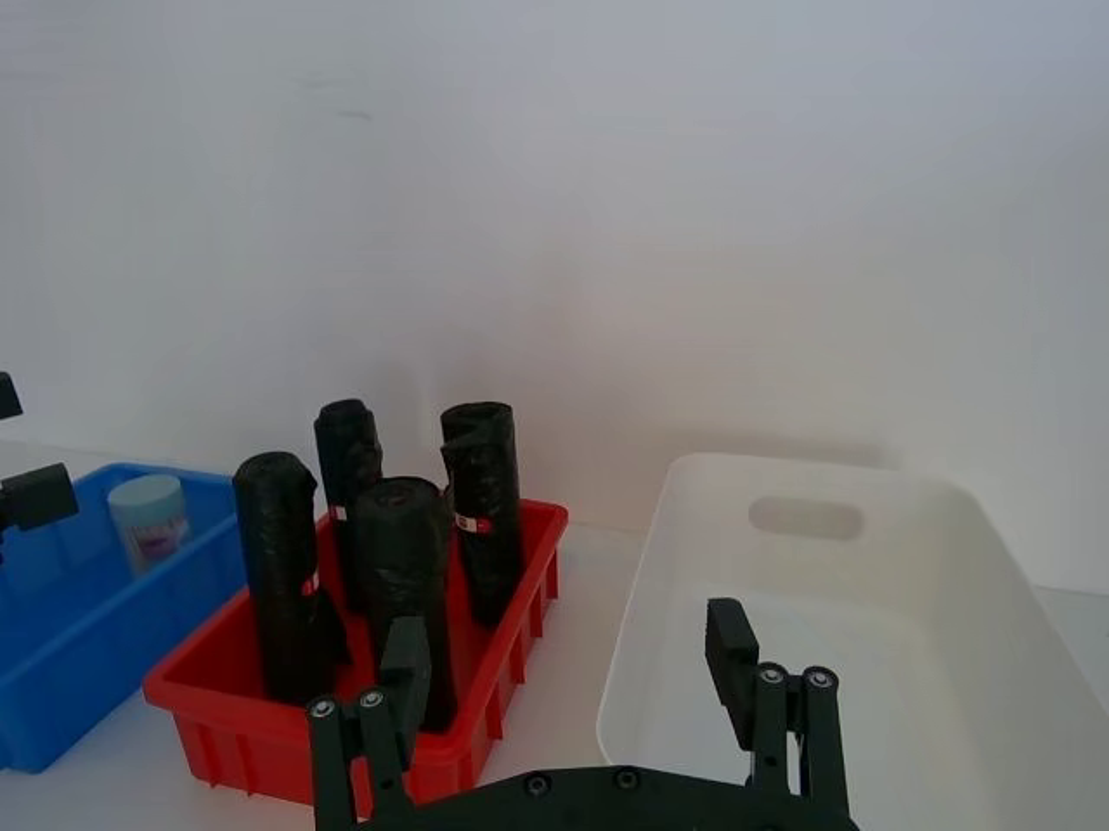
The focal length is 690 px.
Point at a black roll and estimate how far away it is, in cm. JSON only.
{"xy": [479, 431], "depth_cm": 42.9}
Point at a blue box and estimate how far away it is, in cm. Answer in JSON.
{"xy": [87, 627], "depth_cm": 39.1}
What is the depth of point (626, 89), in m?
0.488
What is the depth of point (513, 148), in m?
0.525
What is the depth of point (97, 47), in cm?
58.9
